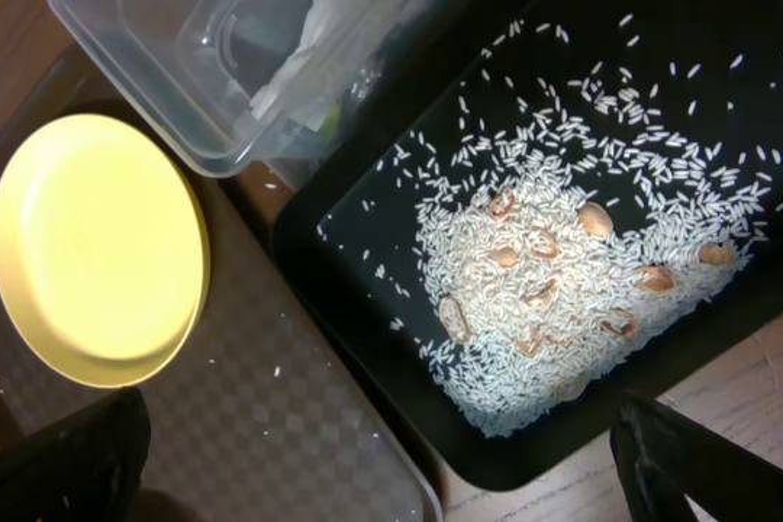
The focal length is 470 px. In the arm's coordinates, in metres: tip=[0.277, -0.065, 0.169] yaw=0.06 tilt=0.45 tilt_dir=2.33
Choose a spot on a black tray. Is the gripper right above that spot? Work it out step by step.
Black tray: at (695, 31)
Going straight down, the gripper lands at: (467, 295)
Error right in the picture: about 0.102 m
Error up in the picture: about 0.131 m
Picture right, in the arm's axes = (cos(yaw), sin(yaw)) = (cos(0.06), sin(0.06)) = (0.998, 0.060)
Picture up, in the arm's axes = (-sin(yaw), cos(yaw)) = (-0.060, 0.998)
Move = error right * picture right + error up * picture up = 0.102 * (0.998, 0.060) + 0.131 * (-0.060, 0.998) = (0.094, 0.137) m
Goal = tip + move = (0.277, -0.065) + (0.094, 0.137) = (0.371, 0.072) m
Length of the move = sqrt(0.094^2 + 0.137^2) = 0.166 m
Lined up (within 0.02 m)? 0.166 >= 0.02, so no
